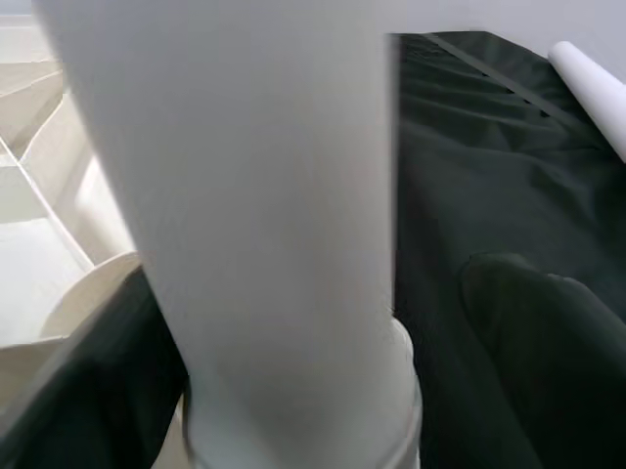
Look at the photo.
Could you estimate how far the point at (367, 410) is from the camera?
7 cm

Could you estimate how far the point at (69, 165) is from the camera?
24 cm

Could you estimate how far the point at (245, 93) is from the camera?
5 cm

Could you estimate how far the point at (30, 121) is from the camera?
27 cm

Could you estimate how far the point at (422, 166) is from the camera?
25 cm

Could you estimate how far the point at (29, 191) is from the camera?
21 cm

